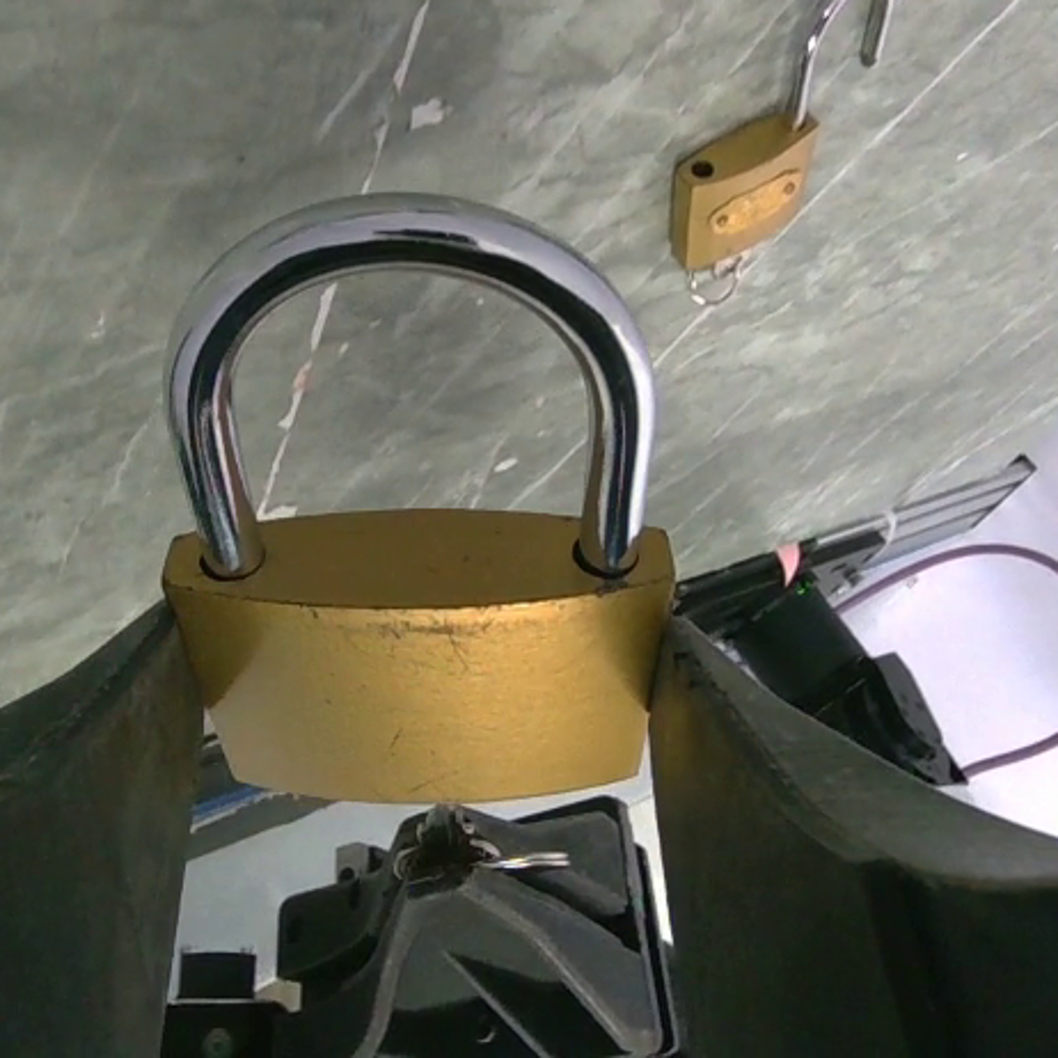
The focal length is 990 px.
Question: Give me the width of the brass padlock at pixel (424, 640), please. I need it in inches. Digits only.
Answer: 2.1

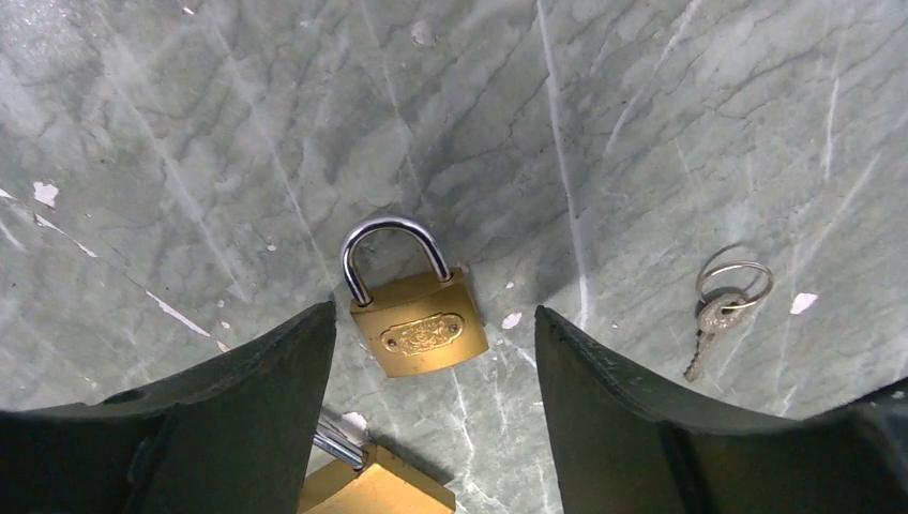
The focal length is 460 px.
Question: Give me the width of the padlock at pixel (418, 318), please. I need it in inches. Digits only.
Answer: 1.5

